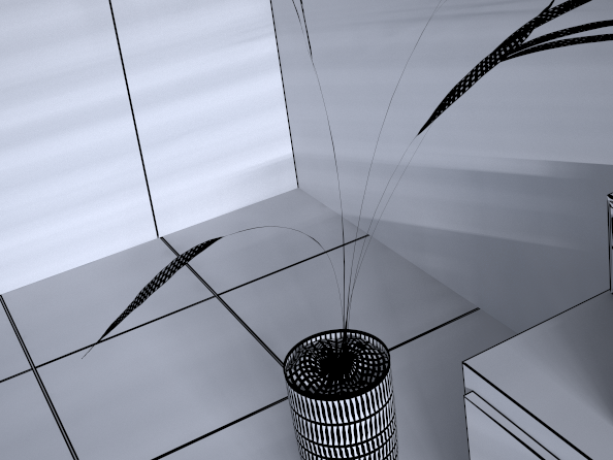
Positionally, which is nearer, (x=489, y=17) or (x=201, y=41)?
(x=489, y=17)

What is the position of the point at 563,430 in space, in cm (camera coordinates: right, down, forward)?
(44, 34, 163)

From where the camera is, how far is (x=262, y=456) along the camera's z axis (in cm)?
235

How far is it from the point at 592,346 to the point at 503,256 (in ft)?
2.53

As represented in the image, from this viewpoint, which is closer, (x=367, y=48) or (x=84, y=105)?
(x=367, y=48)

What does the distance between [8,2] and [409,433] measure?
181 cm

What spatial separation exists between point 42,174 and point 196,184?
1.92ft

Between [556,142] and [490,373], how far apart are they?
678mm

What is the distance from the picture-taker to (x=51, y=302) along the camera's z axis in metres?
3.14

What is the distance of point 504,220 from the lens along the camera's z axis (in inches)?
98.8

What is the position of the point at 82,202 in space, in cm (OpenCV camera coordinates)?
(-80, -10, 326)

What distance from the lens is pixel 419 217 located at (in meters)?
2.91

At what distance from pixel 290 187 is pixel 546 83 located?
5.44 feet

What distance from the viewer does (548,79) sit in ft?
7.02

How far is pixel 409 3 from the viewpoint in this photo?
8.32 ft

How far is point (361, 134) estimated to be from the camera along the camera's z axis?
3060 mm

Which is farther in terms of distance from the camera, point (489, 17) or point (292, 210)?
point (292, 210)

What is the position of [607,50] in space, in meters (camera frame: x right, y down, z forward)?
(0.65, -0.39, 1.94)

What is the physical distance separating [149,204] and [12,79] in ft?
2.29

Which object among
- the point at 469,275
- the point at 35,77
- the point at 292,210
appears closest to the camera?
the point at 469,275

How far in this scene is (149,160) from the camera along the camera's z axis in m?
3.33

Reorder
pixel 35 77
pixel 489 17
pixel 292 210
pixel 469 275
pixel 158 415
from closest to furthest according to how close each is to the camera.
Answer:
pixel 489 17 < pixel 158 415 < pixel 469 275 < pixel 35 77 < pixel 292 210

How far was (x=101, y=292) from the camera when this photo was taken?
3.16 metres
